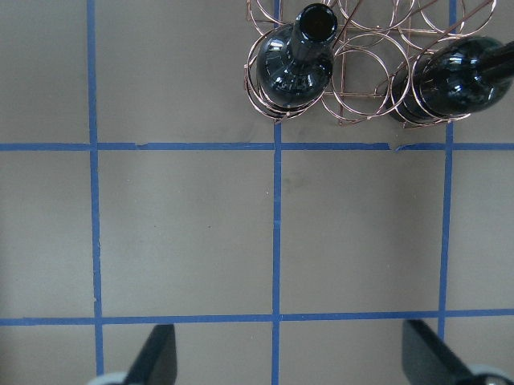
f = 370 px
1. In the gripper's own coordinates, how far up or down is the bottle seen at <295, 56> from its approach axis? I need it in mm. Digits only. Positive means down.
-152
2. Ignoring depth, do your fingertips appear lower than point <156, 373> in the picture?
no
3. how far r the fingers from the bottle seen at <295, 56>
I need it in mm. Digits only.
210
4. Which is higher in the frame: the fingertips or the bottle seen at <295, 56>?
the bottle seen at <295, 56>
